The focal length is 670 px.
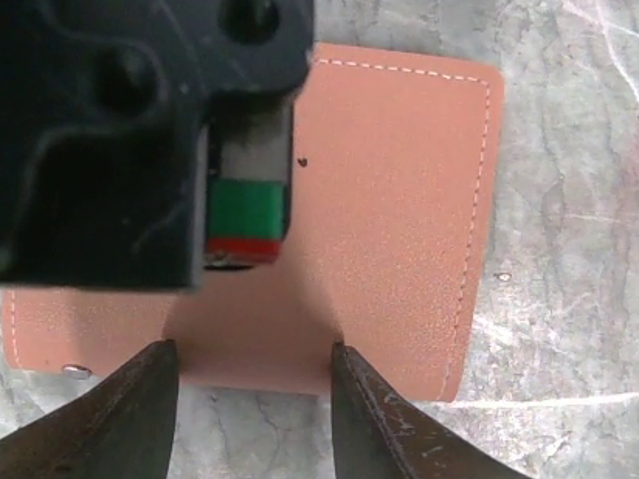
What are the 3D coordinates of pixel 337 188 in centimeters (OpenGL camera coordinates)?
(0.4, 1.1, -14.4)

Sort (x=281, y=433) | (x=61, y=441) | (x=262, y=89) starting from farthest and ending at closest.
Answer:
(x=281, y=433) > (x=61, y=441) > (x=262, y=89)

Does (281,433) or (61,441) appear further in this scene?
(281,433)

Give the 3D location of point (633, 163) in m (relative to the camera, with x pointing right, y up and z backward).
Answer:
(0.075, 0.018, -0.165)

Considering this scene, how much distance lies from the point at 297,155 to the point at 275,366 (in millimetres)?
48

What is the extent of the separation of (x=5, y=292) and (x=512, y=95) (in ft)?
0.42

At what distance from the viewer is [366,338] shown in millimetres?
150

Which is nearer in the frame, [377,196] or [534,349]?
[377,196]

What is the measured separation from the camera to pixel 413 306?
0.15m

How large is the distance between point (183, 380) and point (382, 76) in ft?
0.27

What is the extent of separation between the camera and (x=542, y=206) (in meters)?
0.17

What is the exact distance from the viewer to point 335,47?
151 millimetres

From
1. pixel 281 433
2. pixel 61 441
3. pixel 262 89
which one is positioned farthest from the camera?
pixel 281 433

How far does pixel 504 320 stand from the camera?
0.547 feet

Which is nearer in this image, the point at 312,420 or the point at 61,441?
the point at 61,441

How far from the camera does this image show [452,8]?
16.0 centimetres

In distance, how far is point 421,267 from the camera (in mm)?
148

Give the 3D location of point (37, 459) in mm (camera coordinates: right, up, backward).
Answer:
(-34, -27, -78)

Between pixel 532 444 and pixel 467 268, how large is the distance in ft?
0.18

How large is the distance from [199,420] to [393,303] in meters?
0.06

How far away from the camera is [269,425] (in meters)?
0.17

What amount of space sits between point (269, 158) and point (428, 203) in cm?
10.5

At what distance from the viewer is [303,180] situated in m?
0.14
